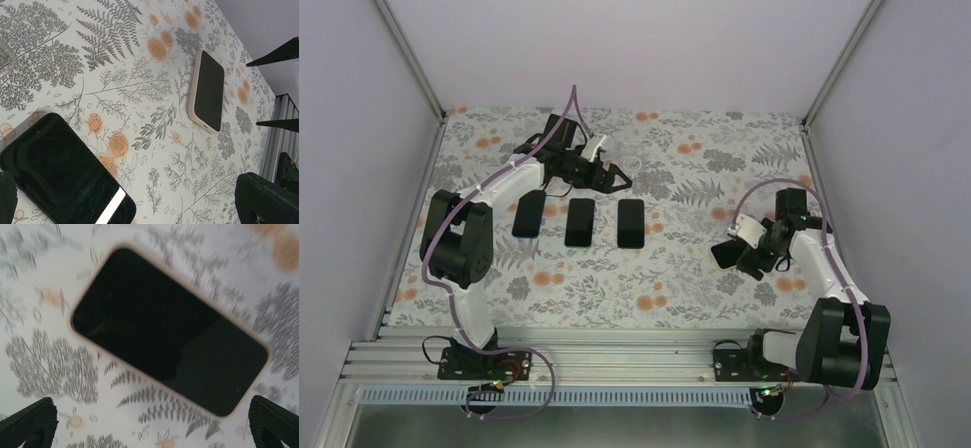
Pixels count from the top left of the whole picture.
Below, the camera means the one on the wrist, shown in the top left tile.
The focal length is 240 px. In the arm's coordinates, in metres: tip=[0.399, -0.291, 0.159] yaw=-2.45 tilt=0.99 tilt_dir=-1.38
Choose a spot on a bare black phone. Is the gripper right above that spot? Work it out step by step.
Bare black phone: at (64, 172)
Where the gripper would land: (29, 190)
Gap right in the picture: about 0.030 m
Gap up in the picture: about 0.017 m
Picture right, in the arm's axes = (cos(yaw), sin(yaw)) = (cos(-2.45), sin(-2.45)) = (-0.770, -0.638)
Picture up, in the arm's axes = (-sin(yaw), cos(yaw)) = (0.638, -0.770)
Move = gap right * picture right + gap up * picture up = 0.030 * (-0.770, -0.638) + 0.017 * (0.638, -0.770) = (-0.012, -0.032) m
Goal = tip + move = (0.399, -0.291) + (-0.012, -0.032) = (0.387, -0.323) m
Length of the move = sqrt((-0.012)^2 + (-0.032)^2) = 0.034 m
Lined up (within 0.02 m)? 0.034 >= 0.02, so no
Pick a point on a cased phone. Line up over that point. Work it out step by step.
Cased phone: at (208, 90)
Where the gripper would land: (29, 190)
Gap right in the picture: about 0.276 m
Gap up in the picture: about 0.165 m
Picture right, in the arm's axes = (cos(yaw), sin(yaw)) = (cos(-2.45), sin(-2.45)) = (-0.770, -0.638)
Picture up, in the arm's axes = (-sin(yaw), cos(yaw)) = (0.638, -0.770)
Move = gap right * picture right + gap up * picture up = 0.276 * (-0.770, -0.638) + 0.165 * (0.638, -0.770) = (-0.107, -0.303) m
Goal = tip + move = (0.399, -0.291) + (-0.107, -0.303) = (0.292, -0.594) m
Length of the move = sqrt((-0.107)^2 + (-0.303)^2) = 0.321 m
Lined up to begin with (within 0.02 m)? 0.321 >= 0.02, so no
